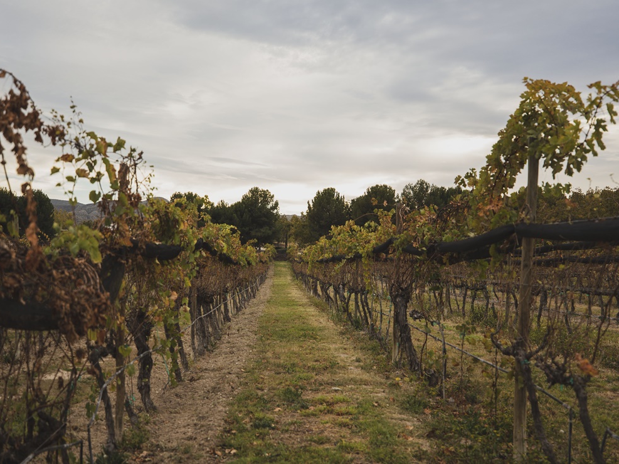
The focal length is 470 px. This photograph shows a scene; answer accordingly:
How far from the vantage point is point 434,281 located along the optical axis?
25.3 feet

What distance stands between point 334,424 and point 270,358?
4.22 m

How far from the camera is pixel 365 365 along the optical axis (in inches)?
394

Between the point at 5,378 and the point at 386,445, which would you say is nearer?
the point at 5,378

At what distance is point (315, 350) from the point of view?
11385mm

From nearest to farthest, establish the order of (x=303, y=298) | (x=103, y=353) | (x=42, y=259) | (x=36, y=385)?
(x=42, y=259)
(x=36, y=385)
(x=103, y=353)
(x=303, y=298)

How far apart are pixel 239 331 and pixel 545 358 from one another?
11.4 m

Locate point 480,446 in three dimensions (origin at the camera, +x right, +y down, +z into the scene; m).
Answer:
(1.93, 2.43, 5.43)

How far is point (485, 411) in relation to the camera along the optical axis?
6784 mm

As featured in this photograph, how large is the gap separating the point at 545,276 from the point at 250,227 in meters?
47.2

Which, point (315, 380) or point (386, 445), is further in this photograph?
point (315, 380)

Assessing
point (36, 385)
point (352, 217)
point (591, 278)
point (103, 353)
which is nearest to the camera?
point (36, 385)

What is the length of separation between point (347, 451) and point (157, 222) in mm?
3559

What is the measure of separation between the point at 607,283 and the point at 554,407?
10214 mm

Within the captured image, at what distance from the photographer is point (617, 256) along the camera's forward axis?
8.05 metres

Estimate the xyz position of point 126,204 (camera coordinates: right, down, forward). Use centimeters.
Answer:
(-168, -25, 426)

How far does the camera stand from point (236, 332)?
1484 cm

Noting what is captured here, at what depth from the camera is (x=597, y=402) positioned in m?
7.85

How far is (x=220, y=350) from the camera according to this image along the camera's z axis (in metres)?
11.9

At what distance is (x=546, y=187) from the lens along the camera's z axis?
16.3 ft

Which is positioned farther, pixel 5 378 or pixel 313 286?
pixel 313 286

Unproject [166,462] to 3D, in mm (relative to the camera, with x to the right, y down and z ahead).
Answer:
(-1607, 2589, 5219)

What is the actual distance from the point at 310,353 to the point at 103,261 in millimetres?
7759
